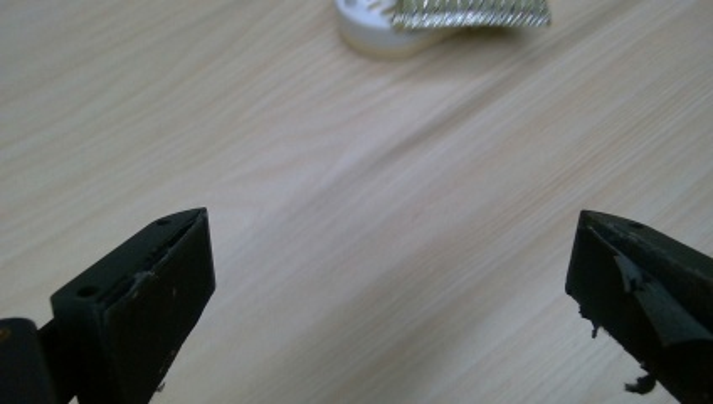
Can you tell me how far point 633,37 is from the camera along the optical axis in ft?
0.750

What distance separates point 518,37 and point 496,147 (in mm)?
82

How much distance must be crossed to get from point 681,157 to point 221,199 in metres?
0.256

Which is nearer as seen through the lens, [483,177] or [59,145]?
[483,177]

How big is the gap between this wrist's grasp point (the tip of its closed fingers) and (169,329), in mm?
65

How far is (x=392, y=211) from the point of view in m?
0.198

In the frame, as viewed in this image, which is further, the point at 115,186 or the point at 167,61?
the point at 167,61

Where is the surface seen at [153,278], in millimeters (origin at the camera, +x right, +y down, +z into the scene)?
(-37, 14, 65)

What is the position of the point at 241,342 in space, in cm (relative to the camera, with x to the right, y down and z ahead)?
(-5.7, 6.9, 18.0)

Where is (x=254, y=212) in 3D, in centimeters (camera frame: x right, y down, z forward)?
(-5.7, 0.6, 20.5)

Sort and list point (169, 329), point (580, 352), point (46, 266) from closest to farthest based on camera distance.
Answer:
point (169, 329) < point (580, 352) < point (46, 266)

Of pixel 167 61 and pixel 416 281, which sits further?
pixel 167 61

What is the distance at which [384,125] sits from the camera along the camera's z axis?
0.218 m

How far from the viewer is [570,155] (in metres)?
0.204

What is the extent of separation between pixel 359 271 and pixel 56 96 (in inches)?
9.29

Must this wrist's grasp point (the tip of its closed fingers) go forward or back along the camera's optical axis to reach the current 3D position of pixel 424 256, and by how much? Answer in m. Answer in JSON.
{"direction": "forward", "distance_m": 0.074}

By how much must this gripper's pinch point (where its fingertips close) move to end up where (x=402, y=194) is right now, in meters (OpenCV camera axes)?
(0.016, -0.012, 0.087)

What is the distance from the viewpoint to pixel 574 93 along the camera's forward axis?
21.7cm

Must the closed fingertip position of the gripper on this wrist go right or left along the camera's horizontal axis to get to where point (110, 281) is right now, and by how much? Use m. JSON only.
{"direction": "left", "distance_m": 0.050}

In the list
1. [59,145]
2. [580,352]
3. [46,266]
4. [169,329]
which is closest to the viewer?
[169,329]

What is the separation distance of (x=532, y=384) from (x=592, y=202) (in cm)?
9.8

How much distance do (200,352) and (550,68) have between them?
25.6 centimetres

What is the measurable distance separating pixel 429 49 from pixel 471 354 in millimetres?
182

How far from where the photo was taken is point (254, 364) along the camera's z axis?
17.6 centimetres

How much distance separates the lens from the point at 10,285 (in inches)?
7.75

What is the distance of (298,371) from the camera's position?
0.562 feet

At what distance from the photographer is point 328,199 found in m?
0.203
